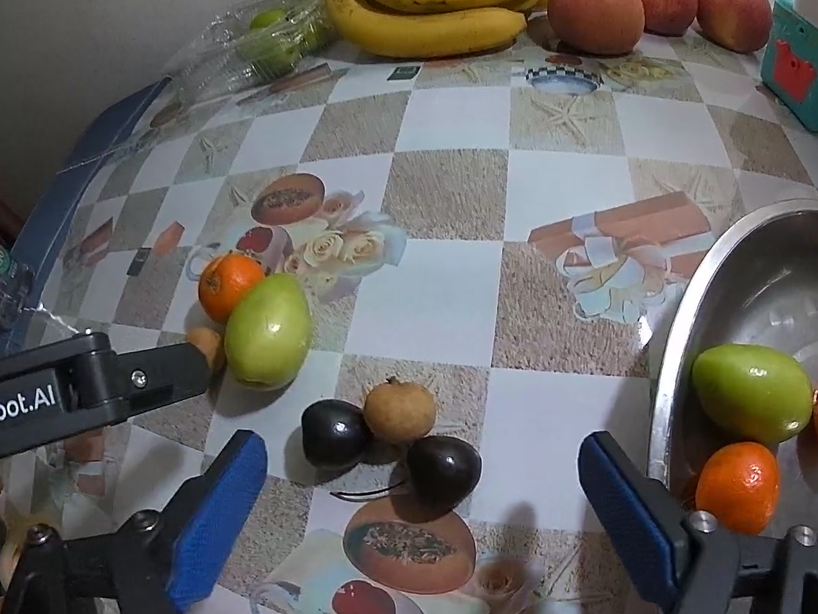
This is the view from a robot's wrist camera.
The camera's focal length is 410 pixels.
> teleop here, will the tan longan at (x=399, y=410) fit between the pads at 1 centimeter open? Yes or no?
No.
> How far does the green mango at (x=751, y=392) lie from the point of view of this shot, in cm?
~10.7 centimeters.
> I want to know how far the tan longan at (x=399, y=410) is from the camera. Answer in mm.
~147 millimeters.
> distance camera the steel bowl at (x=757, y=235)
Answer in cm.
~12.9 centimeters.
